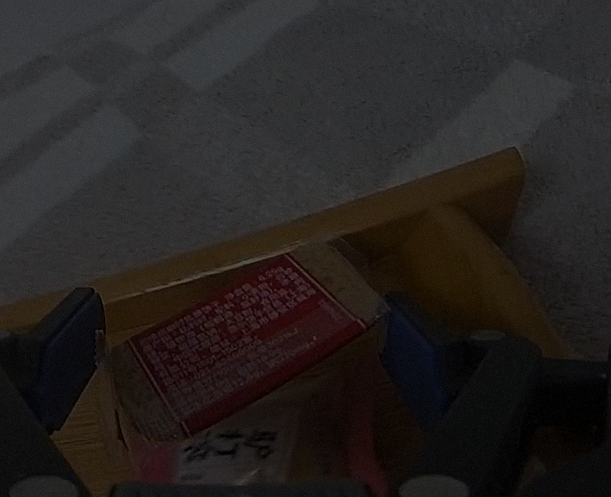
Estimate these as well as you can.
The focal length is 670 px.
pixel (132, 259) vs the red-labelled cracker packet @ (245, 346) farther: Pixel (132, 259)
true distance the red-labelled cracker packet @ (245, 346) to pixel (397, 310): 0.032 m
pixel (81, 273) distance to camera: 0.265 m
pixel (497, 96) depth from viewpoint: 0.243 m
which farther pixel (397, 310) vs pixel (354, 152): Pixel (354, 152)
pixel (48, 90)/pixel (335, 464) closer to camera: Pixel (335, 464)
